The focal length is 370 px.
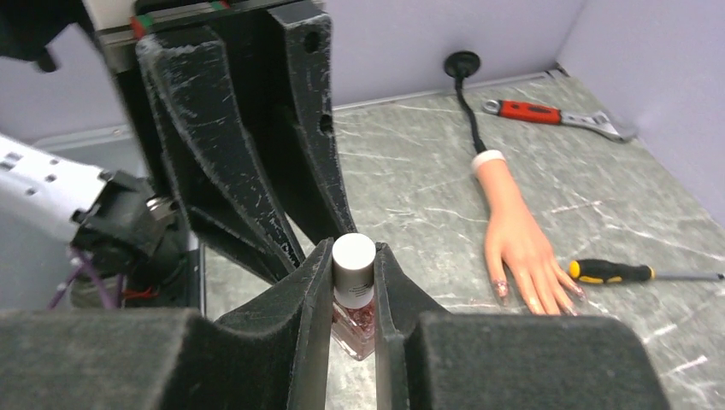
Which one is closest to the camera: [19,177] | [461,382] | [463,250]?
[461,382]

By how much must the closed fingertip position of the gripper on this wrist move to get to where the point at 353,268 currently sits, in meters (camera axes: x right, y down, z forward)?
(0.000, 0.004, -0.021)

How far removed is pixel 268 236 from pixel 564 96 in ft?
2.337

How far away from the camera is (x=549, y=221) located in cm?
52.4

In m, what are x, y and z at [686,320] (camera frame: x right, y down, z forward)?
(0.381, 0.141, 0.442)

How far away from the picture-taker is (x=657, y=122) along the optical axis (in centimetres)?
59.3

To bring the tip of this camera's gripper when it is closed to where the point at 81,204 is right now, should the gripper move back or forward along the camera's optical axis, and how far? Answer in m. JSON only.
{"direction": "forward", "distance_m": 0.180}

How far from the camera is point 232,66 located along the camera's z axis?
5.18 inches

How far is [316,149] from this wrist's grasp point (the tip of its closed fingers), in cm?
4.3

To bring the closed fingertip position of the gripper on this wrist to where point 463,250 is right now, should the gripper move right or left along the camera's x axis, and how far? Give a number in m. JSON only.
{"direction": "right", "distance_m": 0.132}

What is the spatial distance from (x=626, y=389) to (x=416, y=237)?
47.8cm

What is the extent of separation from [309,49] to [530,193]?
495 mm

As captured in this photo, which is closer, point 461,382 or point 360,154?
point 461,382

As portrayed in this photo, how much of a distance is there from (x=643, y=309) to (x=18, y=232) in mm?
812

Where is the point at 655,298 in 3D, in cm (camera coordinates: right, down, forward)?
(35.7, 11.9, 45.8)

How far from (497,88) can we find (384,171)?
304 millimetres

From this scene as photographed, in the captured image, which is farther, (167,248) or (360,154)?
(360,154)

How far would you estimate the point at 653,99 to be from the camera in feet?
1.940

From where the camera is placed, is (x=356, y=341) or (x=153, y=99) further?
(x=356, y=341)

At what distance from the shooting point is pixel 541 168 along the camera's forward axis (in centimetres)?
58.2

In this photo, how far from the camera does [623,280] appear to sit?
18.09 inches

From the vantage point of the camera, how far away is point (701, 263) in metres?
0.488

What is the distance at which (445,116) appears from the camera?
650mm

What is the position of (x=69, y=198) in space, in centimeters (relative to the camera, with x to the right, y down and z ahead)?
(-26.5, -0.4, 32.5)

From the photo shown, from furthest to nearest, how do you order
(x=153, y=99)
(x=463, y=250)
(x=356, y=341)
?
(x=463, y=250), (x=356, y=341), (x=153, y=99)

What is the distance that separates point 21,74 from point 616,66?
93.8 cm

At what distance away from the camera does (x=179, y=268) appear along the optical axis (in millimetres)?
452
